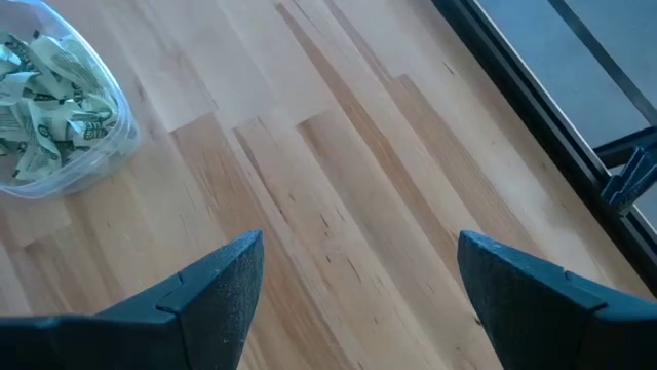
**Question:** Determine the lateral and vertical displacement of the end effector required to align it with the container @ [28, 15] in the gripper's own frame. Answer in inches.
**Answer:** 8.0 inches left; 3.2 inches up

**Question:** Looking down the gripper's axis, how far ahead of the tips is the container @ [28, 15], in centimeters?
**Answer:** Approximately 13.6 centimeters

